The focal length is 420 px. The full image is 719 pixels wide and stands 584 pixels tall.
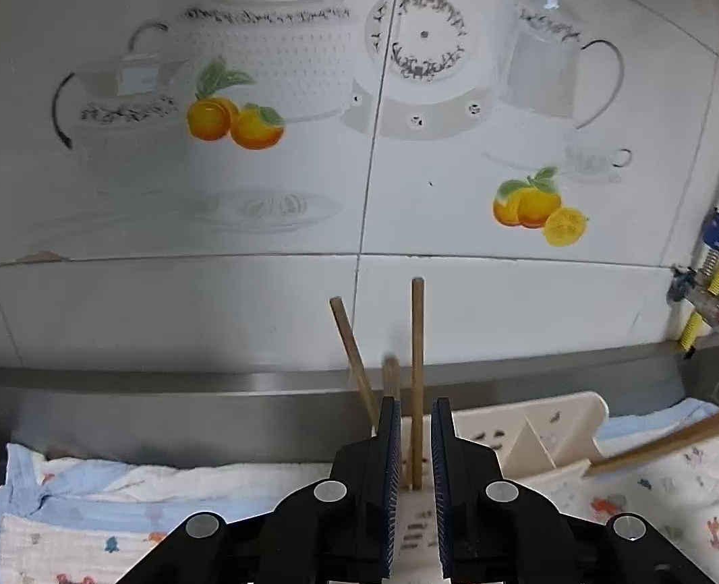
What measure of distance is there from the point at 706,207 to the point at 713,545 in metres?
0.40

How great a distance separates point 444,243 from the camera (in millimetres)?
319

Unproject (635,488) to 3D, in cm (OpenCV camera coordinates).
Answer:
(31.3, 23.0, 36.3)

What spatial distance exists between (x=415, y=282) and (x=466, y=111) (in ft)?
0.45

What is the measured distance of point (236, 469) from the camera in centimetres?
34.5

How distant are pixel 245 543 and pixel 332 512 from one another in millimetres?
20

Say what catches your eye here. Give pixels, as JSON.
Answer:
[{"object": "patterned cloth", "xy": [73, 550]}]

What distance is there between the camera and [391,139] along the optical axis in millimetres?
271

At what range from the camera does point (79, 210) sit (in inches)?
9.90

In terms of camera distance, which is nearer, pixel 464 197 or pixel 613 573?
pixel 613 573

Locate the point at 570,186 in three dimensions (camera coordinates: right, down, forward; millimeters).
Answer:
(174, -91, 309)

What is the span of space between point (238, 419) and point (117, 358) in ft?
0.40

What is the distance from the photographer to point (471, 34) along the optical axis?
237mm

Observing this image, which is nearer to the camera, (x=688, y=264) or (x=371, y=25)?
(x=371, y=25)

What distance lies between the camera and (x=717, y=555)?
258 mm

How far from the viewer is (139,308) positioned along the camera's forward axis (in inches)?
11.85

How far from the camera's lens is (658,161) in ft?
1.00

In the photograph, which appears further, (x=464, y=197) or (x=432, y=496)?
(x=464, y=197)
